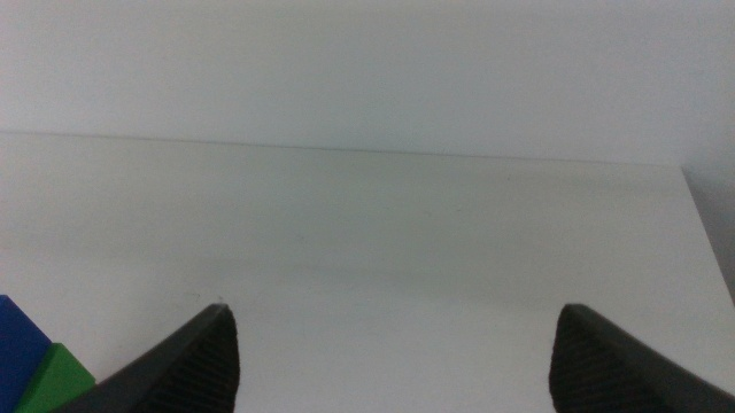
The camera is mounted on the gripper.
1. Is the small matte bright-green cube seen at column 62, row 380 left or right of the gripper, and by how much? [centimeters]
Left 19.5 centimeters
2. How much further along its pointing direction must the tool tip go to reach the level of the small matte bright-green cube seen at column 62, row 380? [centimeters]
16.4 centimeters
